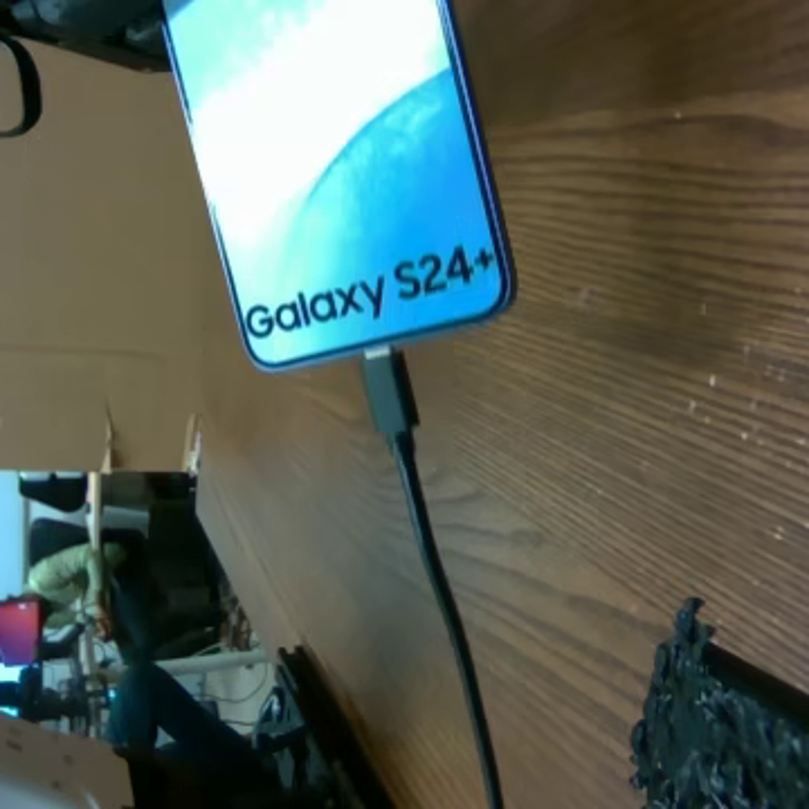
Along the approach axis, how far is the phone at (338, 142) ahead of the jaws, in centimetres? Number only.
11.6
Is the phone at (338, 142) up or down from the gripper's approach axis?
up
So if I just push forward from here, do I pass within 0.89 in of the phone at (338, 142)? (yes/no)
no
